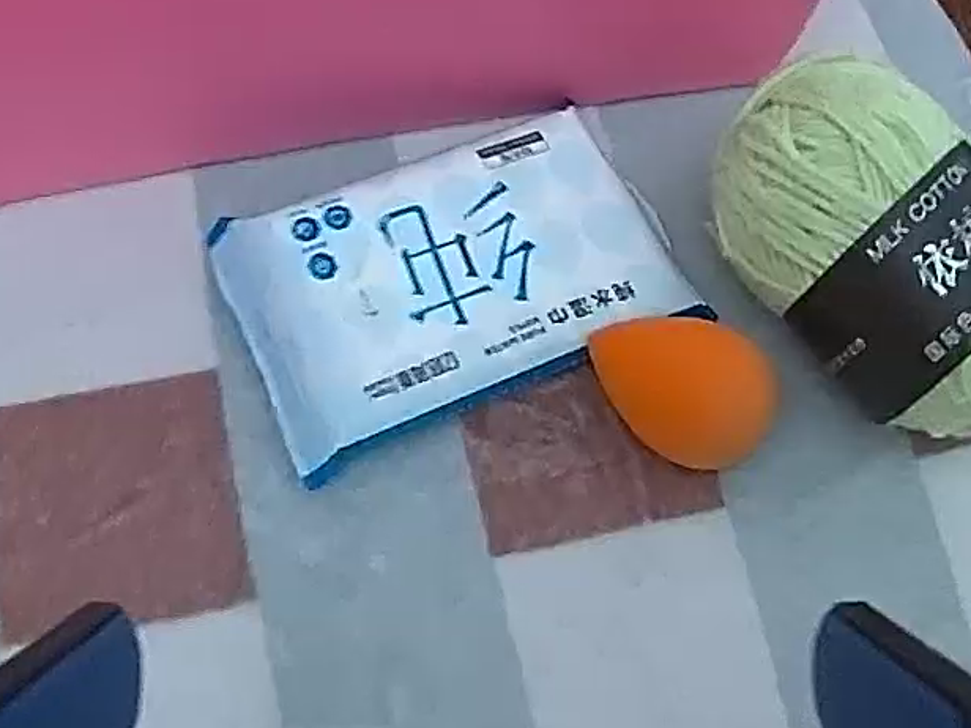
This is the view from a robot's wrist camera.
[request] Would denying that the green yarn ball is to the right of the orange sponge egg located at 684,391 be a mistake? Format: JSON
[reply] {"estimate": "yes"}
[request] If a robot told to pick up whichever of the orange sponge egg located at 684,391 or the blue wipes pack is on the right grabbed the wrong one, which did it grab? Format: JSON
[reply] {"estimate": "the blue wipes pack"}
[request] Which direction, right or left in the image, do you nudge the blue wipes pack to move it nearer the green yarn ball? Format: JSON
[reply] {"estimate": "right"}
